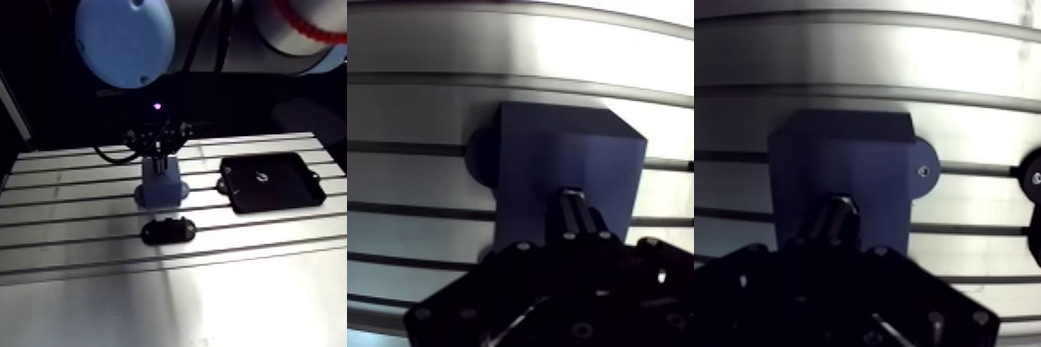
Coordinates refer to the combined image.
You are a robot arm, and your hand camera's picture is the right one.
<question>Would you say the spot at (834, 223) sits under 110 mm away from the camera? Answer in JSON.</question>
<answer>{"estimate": false}</answer>
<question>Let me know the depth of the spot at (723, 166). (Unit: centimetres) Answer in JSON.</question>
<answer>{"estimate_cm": 25.7}</answer>
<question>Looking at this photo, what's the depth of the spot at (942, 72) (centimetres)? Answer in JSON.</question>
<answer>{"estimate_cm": 22.0}</answer>
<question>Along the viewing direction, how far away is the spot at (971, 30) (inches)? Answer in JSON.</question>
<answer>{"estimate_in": 8.3}</answer>
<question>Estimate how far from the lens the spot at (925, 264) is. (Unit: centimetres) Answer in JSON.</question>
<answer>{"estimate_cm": 27.7}</answer>
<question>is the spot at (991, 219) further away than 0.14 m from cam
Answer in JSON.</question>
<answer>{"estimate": true}</answer>
